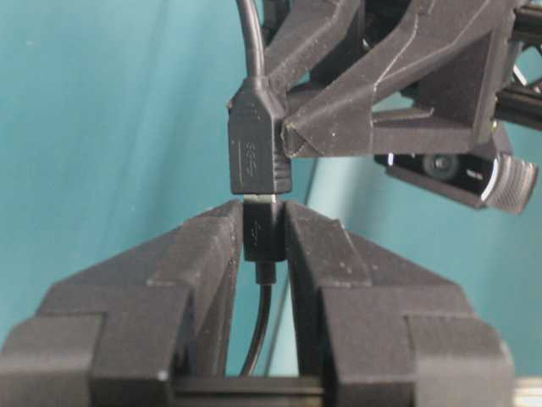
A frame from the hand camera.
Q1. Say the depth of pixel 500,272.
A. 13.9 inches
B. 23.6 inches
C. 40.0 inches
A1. B.

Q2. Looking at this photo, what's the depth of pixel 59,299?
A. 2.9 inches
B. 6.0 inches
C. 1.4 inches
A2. A.

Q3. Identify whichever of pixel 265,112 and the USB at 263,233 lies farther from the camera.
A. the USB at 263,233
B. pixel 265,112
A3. A.

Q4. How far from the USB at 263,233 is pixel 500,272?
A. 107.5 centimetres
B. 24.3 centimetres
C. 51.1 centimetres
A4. C.

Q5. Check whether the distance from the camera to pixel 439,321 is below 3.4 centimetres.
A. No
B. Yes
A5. A.

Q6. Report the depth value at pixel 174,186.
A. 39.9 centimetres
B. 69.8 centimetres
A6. A.

